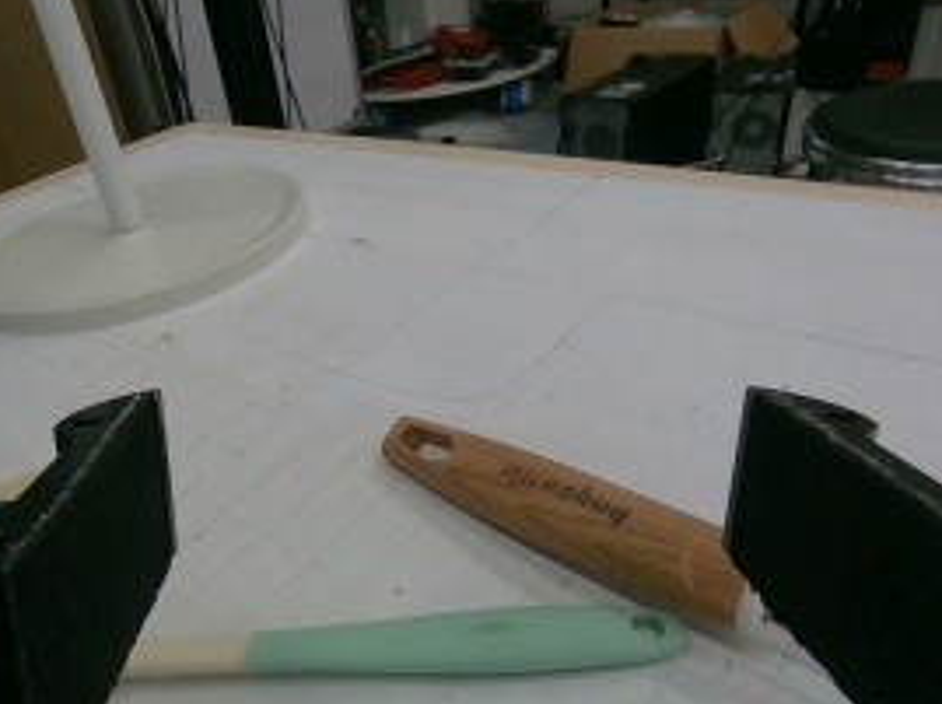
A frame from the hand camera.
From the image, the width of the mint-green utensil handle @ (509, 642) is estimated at 1.4 centimeters.
